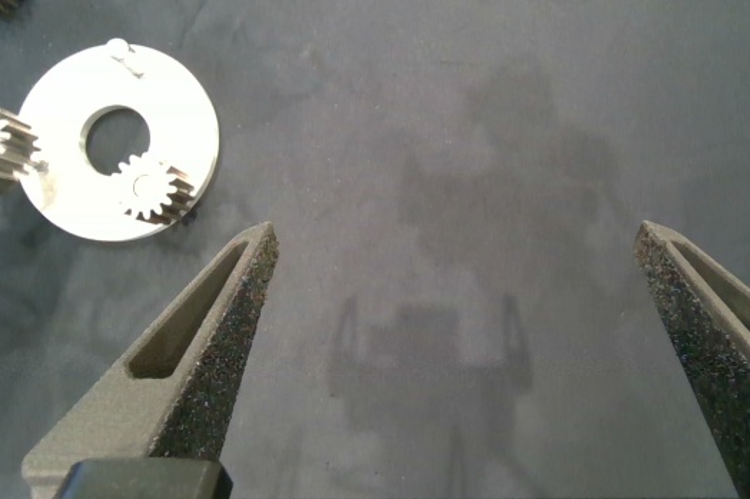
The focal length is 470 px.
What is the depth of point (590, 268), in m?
0.313
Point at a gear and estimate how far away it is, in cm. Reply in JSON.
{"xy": [156, 188], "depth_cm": 29.6}
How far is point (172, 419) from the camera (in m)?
0.073
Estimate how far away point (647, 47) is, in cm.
32.6
